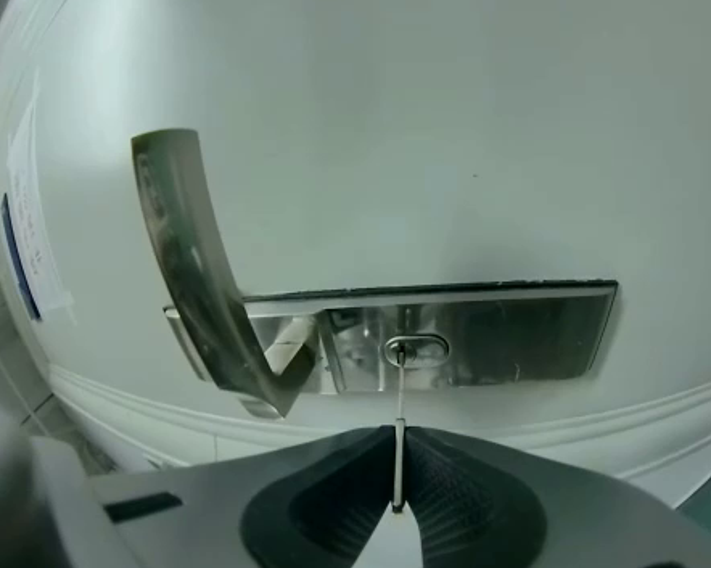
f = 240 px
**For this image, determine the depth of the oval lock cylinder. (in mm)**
138

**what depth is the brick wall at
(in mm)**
no brick wall in this image

